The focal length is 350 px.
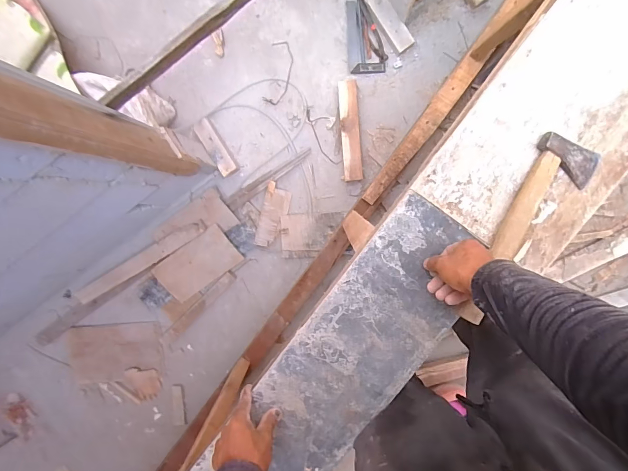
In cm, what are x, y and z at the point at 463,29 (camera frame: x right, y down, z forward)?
(49.0, -67.3, 113.6)

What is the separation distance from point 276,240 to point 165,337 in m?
0.566

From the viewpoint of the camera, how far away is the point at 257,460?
0.520m

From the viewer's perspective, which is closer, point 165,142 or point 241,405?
point 241,405

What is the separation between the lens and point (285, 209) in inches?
47.16

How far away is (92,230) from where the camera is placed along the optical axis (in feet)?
3.337

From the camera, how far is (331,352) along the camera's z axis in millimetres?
595

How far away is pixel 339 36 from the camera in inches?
44.66

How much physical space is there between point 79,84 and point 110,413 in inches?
48.23

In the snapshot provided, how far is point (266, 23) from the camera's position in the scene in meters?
1.137

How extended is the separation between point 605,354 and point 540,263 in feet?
1.055

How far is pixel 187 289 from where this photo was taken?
48.54 inches

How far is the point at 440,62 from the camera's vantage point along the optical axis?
1.133 metres

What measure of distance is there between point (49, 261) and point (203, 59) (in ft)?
2.588

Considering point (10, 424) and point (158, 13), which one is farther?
point (10, 424)

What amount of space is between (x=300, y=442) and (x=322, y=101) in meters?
0.974

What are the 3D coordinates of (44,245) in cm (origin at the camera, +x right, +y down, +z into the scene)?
(-72.6, 2.6, 93.9)

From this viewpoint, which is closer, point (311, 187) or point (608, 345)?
point (608, 345)

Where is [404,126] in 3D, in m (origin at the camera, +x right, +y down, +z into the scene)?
(0.300, -0.363, 1.158)

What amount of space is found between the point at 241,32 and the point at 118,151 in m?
0.690

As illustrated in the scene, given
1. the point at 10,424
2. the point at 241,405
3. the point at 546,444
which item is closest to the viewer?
the point at 546,444

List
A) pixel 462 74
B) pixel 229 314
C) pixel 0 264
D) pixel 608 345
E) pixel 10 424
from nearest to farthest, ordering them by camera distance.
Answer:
pixel 608 345 < pixel 0 264 < pixel 462 74 < pixel 229 314 < pixel 10 424

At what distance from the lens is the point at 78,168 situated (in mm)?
658
